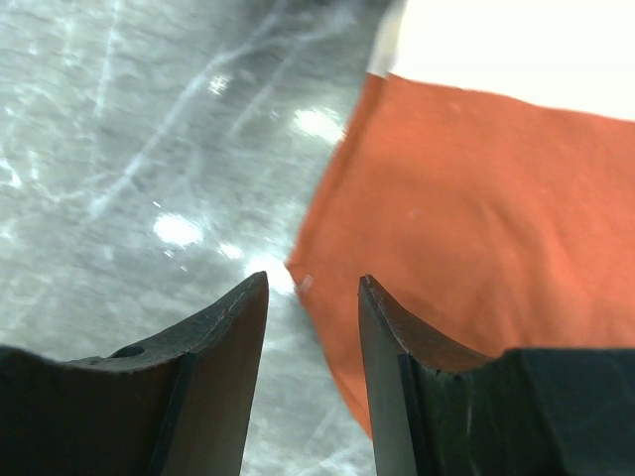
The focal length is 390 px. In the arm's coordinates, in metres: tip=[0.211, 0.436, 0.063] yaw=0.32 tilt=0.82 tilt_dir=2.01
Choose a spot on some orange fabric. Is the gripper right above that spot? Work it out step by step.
Orange fabric: pixel (486, 205)
Spot straight below the gripper: (327, 266)
Gap right in the image ≈ 0.076 m
Gap up in the image ≈ 0.030 m
Image right, in the arm's axes = (cos(yaw), sin(yaw)) = (cos(0.32), sin(0.32)) = (0.949, 0.315)
Image up, in the arm's axes = (-sin(yaw), cos(yaw)) = (-0.315, 0.949)
Move = gap right * image right + gap up * image up = 0.076 * (0.949, 0.315) + 0.030 * (-0.315, 0.949) = (0.063, 0.052) m
New position = tip + move = (0.211, 0.436) + (0.063, 0.052) = (0.274, 0.488) m
Length of the move = sqrt(0.063^2 + 0.052^2) = 0.082 m
Lined up (within 0.02 m)? 0.082 >= 0.02, so no
